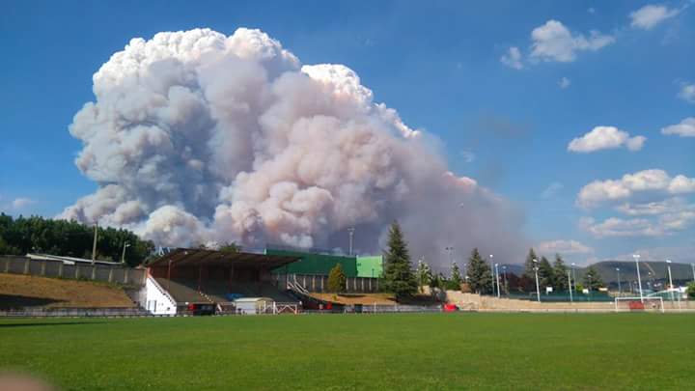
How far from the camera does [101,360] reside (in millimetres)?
12820

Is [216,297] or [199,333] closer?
[199,333]

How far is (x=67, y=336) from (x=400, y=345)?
13.5 m

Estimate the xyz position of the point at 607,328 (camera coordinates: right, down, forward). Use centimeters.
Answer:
(1365, 699, 2719)

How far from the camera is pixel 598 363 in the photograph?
500 inches

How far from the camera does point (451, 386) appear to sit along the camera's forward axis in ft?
30.9

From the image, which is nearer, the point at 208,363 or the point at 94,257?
the point at 208,363

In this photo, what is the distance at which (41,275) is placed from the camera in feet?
195

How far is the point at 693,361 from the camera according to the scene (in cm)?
1283

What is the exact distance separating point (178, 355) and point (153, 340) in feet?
20.7

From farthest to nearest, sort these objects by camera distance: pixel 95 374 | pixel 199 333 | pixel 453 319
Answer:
1. pixel 453 319
2. pixel 199 333
3. pixel 95 374

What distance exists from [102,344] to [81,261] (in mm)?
61140

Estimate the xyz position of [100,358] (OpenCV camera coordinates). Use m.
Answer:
(-6.30, 4.17, 13.23)

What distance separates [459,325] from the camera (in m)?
31.3

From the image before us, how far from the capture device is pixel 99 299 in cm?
5712

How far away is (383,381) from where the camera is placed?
9883 mm

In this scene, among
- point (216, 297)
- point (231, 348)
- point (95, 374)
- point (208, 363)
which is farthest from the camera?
point (216, 297)

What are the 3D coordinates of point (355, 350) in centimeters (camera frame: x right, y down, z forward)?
(25, 476, 1588)

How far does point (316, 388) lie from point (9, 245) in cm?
8650

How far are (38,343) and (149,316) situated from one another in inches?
1348

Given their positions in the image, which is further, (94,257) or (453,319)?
(94,257)

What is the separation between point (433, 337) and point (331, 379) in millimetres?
12400

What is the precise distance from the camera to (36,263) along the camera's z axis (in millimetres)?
59812
